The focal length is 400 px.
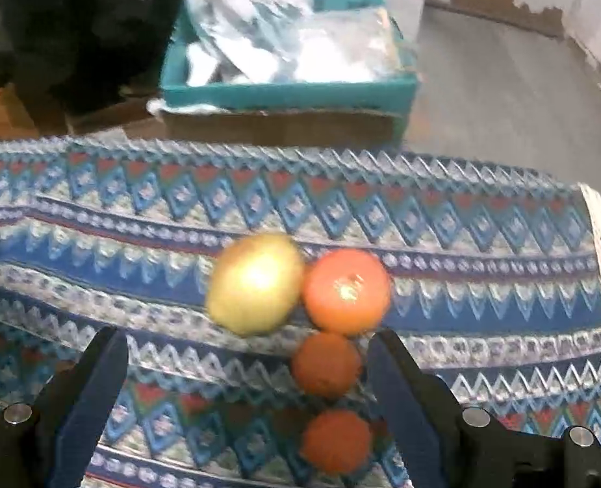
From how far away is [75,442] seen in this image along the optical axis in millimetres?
68

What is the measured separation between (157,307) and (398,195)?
239mm

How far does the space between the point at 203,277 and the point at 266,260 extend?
0.083 meters

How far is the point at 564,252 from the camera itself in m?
0.338

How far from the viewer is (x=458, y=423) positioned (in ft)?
0.246

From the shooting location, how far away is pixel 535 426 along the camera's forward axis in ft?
0.871

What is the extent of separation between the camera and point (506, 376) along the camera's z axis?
290mm

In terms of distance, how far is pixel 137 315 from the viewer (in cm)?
31.1

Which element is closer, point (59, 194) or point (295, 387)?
point (295, 387)

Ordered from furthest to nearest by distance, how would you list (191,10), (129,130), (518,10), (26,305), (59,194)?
(518,10) → (129,130) → (191,10) → (59,194) → (26,305)

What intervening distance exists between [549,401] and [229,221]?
32.9 centimetres

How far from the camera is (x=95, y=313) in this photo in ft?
0.994

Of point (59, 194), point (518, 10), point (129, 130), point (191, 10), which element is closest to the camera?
point (59, 194)

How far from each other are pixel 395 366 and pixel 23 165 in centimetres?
46.6

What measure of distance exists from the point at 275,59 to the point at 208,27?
0.110m

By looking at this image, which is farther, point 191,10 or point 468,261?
point 191,10

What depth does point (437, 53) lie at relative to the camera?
116.6 cm

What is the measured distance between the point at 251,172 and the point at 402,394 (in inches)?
11.87

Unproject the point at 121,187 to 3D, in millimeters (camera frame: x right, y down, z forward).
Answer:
(-173, -56, 362)

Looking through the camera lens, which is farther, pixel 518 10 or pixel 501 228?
pixel 518 10

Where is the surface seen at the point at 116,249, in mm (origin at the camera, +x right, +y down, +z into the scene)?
(-165, 6, 336)

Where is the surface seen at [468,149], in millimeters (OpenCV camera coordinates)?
(429, -232, 934)

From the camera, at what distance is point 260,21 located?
0.500 metres
